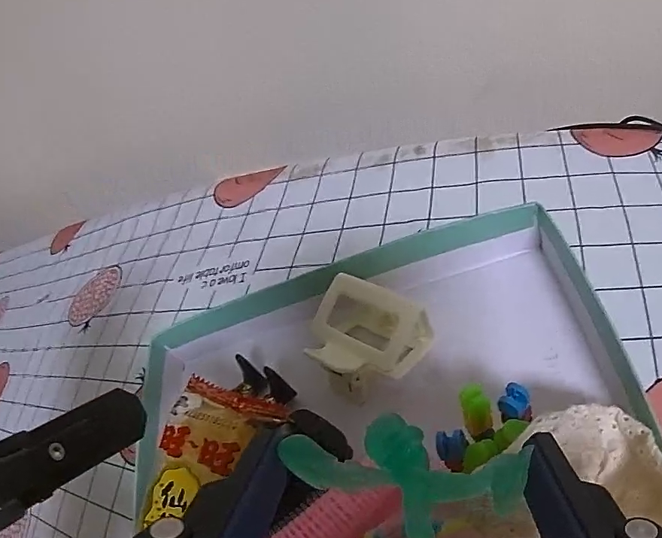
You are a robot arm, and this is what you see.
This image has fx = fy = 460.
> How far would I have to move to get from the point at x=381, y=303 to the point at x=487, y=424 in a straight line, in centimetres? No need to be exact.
They're about 8 centimetres apart.
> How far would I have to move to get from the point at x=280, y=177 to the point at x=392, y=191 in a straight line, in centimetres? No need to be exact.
They're about 11 centimetres apart.
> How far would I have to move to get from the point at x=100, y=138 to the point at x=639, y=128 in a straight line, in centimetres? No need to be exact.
They're about 51 centimetres apart.
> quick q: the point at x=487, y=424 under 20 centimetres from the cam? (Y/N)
Y
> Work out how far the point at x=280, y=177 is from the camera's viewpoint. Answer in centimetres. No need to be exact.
Its depth is about 37 centimetres.
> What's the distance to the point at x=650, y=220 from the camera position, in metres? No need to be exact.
I'd estimate 0.21 metres.
